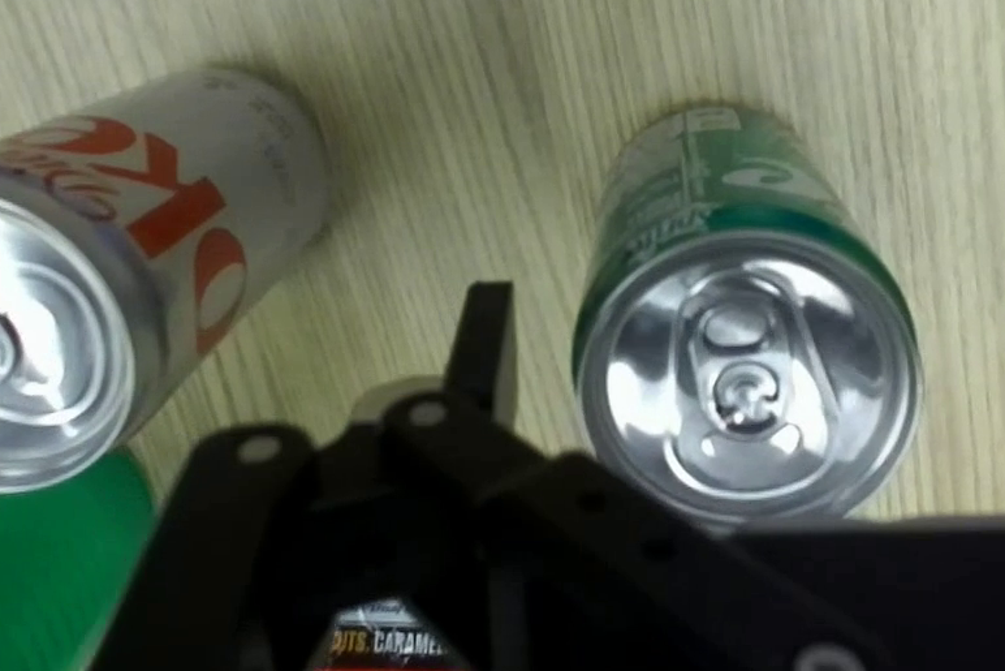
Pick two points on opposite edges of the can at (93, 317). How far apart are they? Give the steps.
Actual span ~ 5.5 cm
Endpoints: (17, 133), (139, 427)
Span in pixels = sqrt((139 - 17)**2 + (427 - 133)**2) = 318 px
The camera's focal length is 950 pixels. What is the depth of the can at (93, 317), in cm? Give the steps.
Depth = focal length * actual span / span in pixels = 950 * 5.5 / 318 = 16.4 cm
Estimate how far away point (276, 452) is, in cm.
10.6
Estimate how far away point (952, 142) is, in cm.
24.1
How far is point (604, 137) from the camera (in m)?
0.247
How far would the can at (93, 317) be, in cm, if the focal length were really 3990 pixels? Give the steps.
Depth = focal length * actual span / span in pixels = 3990 * 5.5 / 318 = 69.0 cm
